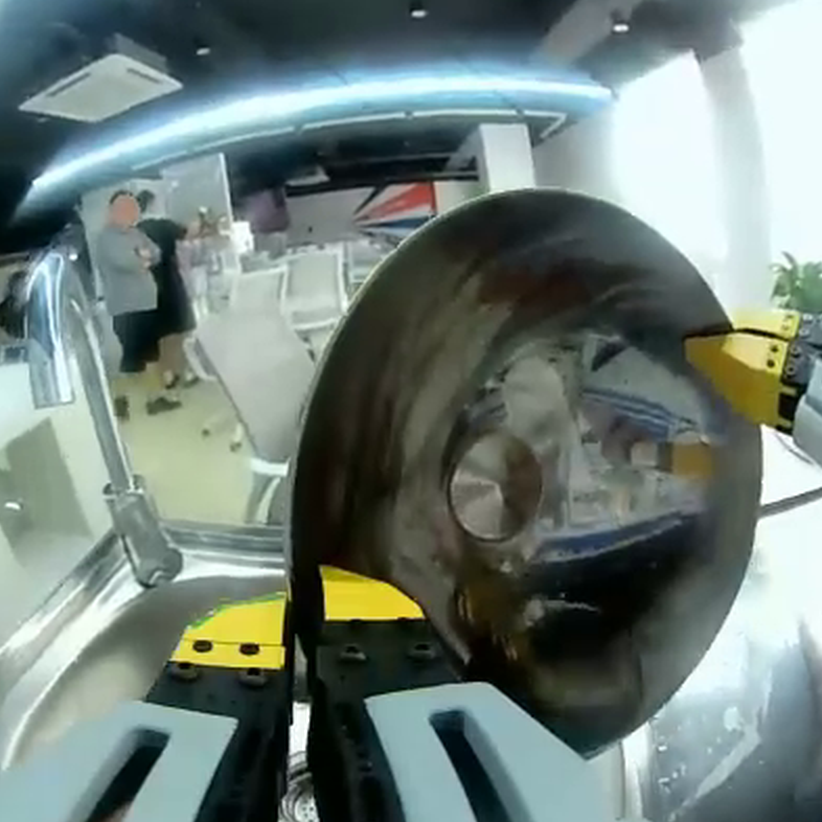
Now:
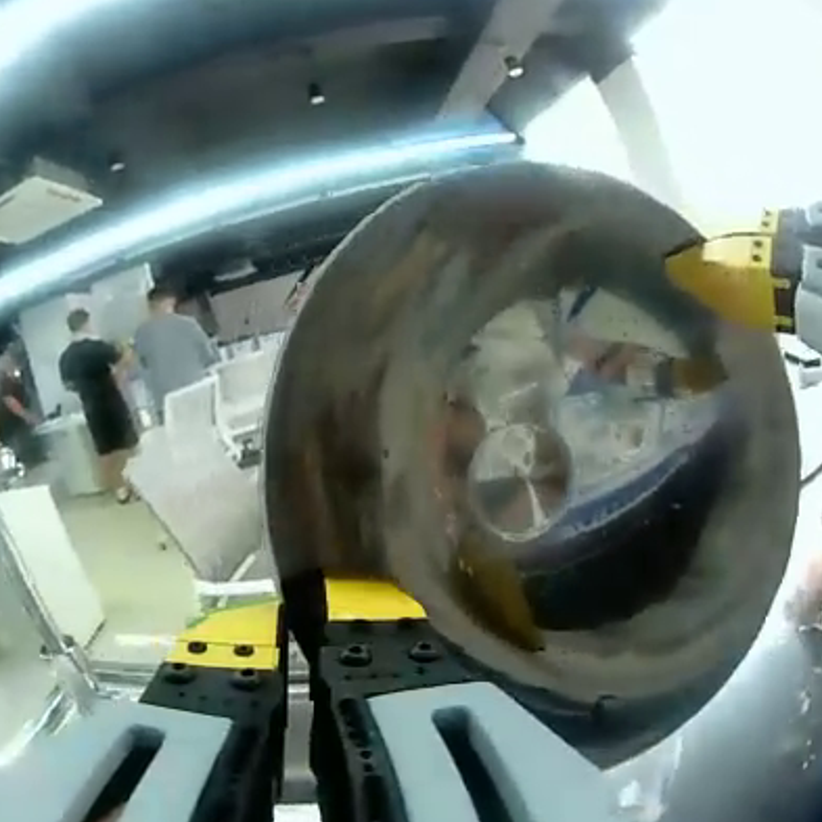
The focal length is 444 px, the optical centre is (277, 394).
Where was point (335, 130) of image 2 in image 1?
[427, 51]
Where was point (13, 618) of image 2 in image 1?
[45, 490]
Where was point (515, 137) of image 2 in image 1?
[610, 93]
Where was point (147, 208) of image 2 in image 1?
[226, 99]
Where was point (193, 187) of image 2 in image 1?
[276, 84]
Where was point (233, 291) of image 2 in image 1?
[303, 197]
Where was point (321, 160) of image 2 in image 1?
[410, 76]
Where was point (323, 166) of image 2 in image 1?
[411, 82]
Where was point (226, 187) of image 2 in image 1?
[311, 88]
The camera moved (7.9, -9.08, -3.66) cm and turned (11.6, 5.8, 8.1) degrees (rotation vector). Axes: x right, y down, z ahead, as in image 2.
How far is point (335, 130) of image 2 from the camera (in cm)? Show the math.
Same point in image 1: (427, 51)
Lens distortion: too large to triangulate
Estimated depth ≈ 350.7 cm
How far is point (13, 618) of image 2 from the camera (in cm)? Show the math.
Same point in image 1: (45, 490)
Lens distortion: too large to triangulate
Estimated depth ≈ 131.7 cm
